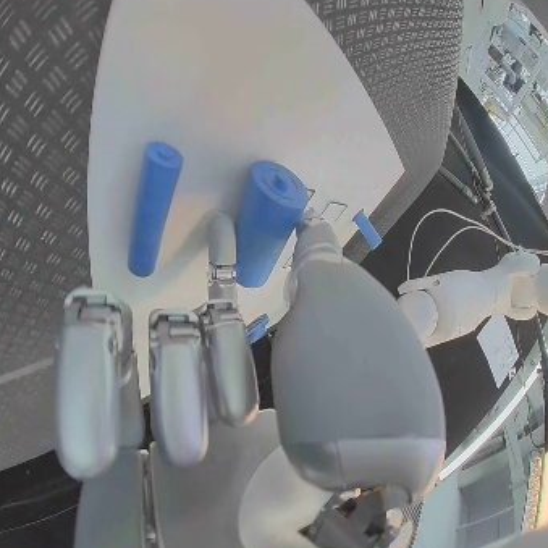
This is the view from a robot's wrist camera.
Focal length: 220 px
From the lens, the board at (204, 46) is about 54 millimeters away.
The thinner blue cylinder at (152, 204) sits 72 millimeters from the camera.
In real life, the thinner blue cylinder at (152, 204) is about 48 millimeters long.
